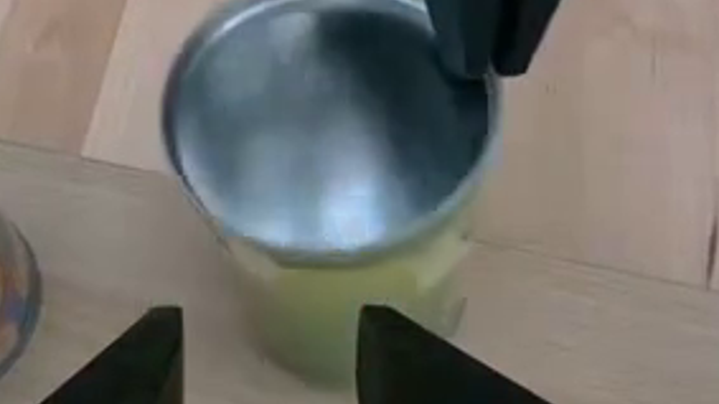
viewer distance to the spot at (x=552, y=207) (metres) = 0.330
distance from camera to the spot at (x=153, y=339) (metres) = 0.091
camera-nearest of the spot at (x=491, y=283) and the spot at (x=105, y=11) = spot at (x=491, y=283)
the spot at (x=374, y=395) distance from viewpoint (metres) = 0.098
the spot at (x=374, y=395) distance from the spot at (x=552, y=207) (metres) = 0.242
the spot at (x=245, y=379) depth estimate (metres) = 0.246
distance camera to the spot at (x=16, y=303) (metres) = 0.221
